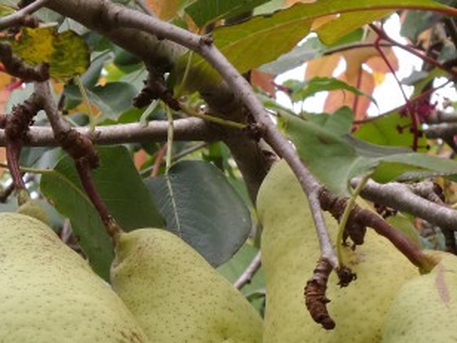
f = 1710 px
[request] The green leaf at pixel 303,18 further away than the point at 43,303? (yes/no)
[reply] Yes
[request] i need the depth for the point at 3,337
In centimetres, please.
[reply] 52.9
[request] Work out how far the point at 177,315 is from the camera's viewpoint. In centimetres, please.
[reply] 57.8
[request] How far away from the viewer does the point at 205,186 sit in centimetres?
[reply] 70.3
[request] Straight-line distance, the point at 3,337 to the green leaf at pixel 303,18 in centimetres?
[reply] 17.8
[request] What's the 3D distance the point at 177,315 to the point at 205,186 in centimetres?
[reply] 13.5
